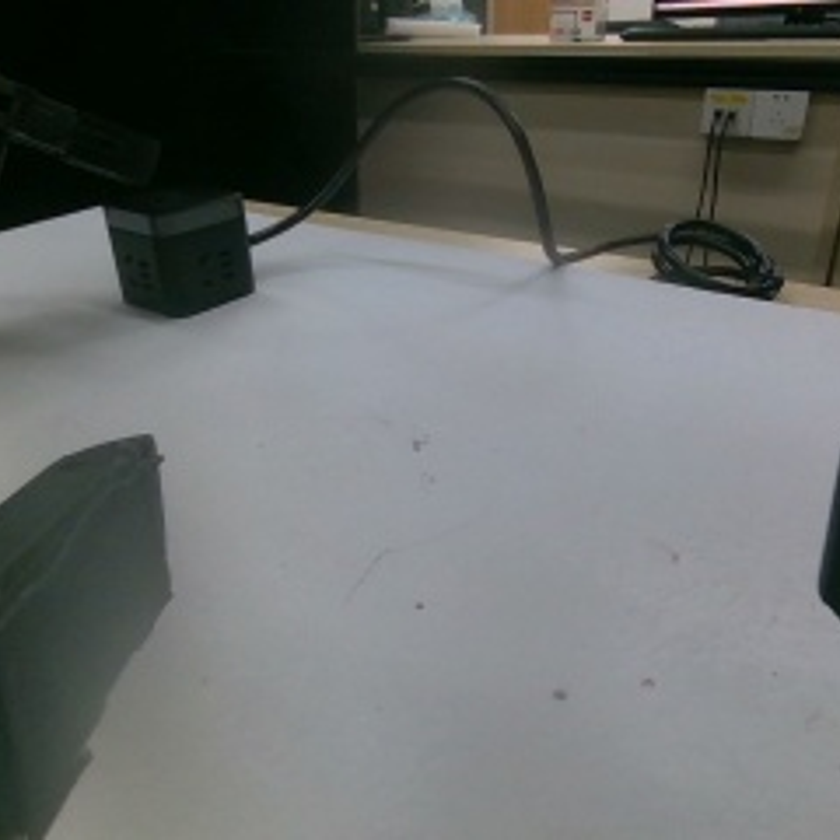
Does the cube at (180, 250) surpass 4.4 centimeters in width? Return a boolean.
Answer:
true
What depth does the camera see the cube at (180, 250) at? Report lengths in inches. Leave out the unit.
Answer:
15.6
